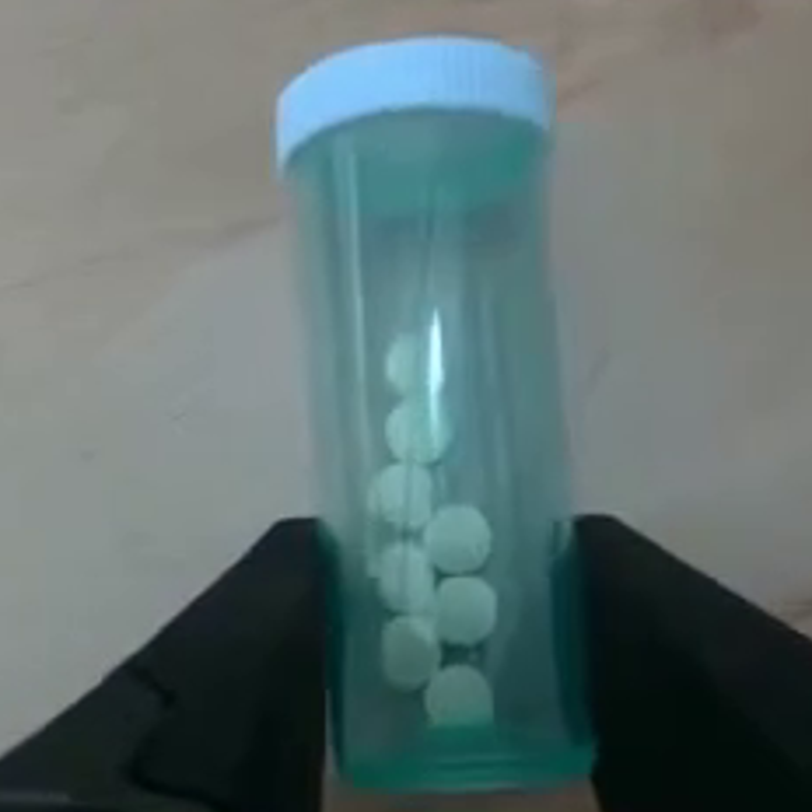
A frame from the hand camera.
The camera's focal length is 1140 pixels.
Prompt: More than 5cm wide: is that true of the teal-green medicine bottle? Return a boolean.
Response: False

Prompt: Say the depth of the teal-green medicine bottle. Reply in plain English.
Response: The camera is separated from the teal-green medicine bottle by 10.1cm.

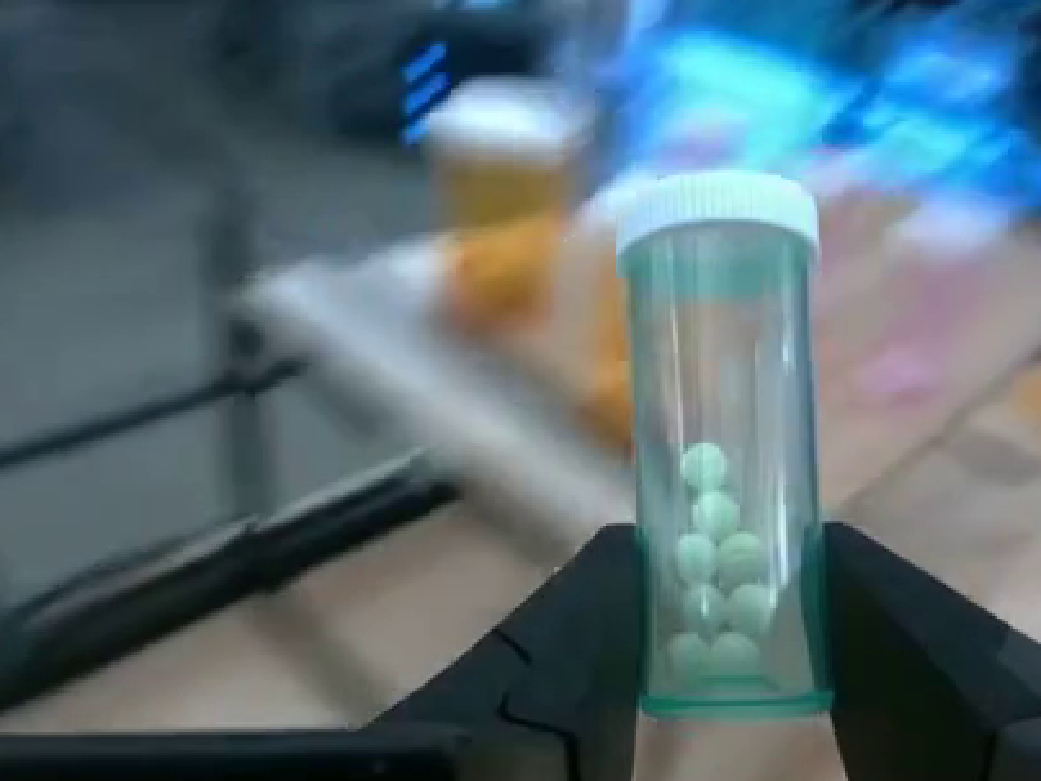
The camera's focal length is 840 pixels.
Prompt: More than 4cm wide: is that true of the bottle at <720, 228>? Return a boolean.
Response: False

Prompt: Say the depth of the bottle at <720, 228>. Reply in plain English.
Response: The camera is separated from the bottle at <720, 228> by 10.1cm.

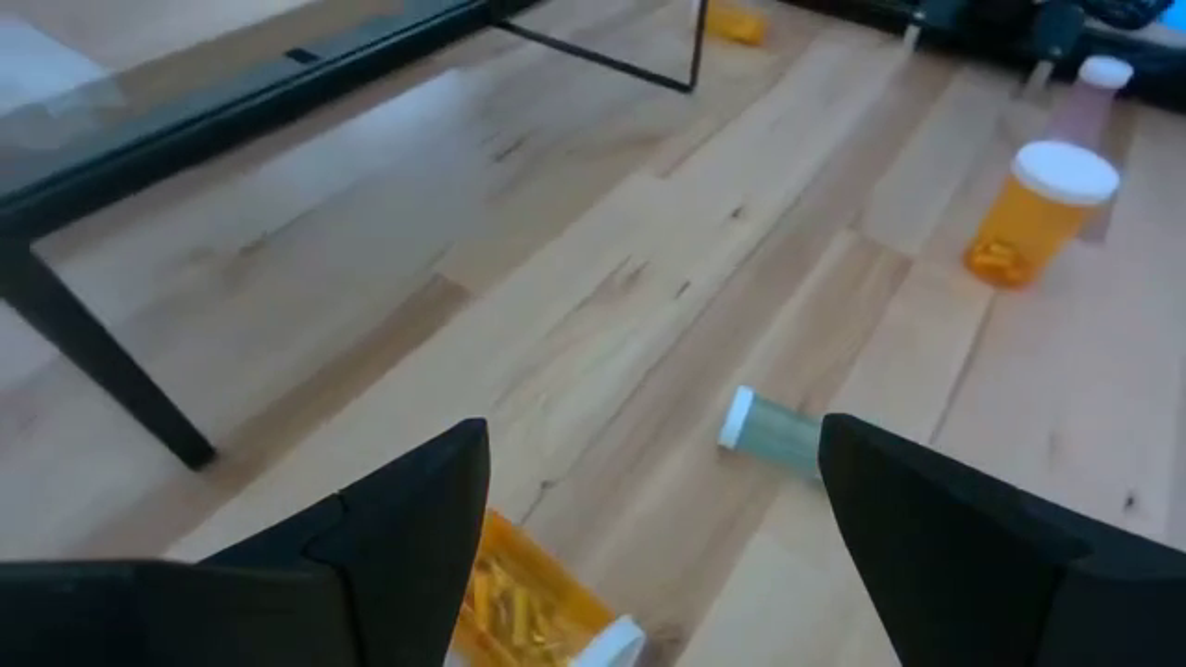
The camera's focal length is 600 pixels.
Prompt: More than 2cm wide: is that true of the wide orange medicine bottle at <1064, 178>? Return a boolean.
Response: True

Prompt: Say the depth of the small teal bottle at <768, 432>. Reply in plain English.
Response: The camera is separated from the small teal bottle at <768, 432> by 25.0cm.

